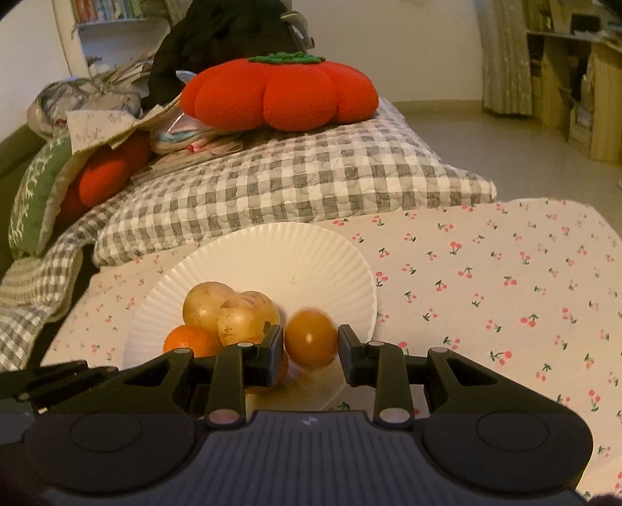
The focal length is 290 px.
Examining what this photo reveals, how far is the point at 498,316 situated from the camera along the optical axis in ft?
0.625

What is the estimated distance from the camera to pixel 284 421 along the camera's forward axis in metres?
0.055

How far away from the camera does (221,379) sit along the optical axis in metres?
0.073

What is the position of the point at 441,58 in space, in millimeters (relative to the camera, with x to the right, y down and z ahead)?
(938, -1463, 1502)

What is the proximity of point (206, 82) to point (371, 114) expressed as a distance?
27.9 cm

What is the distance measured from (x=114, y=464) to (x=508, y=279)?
0.916 ft

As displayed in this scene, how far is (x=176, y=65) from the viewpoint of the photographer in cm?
83.4

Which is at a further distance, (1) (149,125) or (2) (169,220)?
(1) (149,125)

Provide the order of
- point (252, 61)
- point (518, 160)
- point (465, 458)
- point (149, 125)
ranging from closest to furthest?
point (465, 458), point (252, 61), point (149, 125), point (518, 160)

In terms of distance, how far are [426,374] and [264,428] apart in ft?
0.188

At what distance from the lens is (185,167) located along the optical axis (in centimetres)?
45.8

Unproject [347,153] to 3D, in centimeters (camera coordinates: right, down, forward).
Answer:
(4.7, -13.5, 33.0)

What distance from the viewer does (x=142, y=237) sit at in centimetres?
37.1

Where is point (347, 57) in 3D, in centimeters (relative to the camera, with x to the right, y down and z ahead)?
(27.4, -147.1, 165.8)

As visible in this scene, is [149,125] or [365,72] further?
[365,72]

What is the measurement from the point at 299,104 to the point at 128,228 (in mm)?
310

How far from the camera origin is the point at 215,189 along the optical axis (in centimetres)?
35.4

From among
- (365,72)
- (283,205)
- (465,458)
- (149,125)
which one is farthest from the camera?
(365,72)

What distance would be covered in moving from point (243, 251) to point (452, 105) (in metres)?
2.163

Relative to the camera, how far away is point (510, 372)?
0.155 metres

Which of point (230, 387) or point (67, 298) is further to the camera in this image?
point (67, 298)

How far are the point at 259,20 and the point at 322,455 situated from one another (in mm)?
1196

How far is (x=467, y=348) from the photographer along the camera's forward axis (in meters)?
0.181
